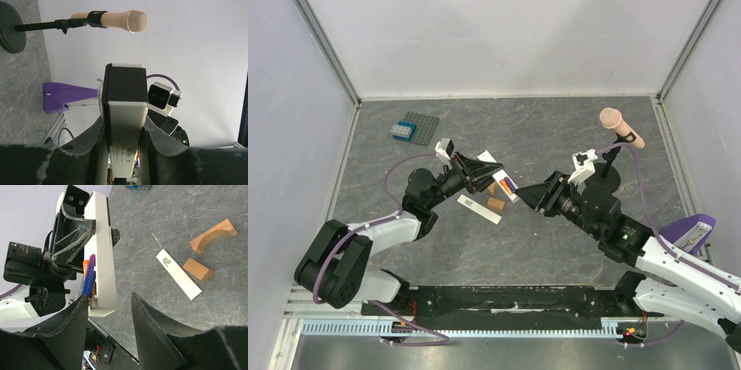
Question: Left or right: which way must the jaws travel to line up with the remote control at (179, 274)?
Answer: Right

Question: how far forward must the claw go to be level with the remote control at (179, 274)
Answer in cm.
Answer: 16.2cm

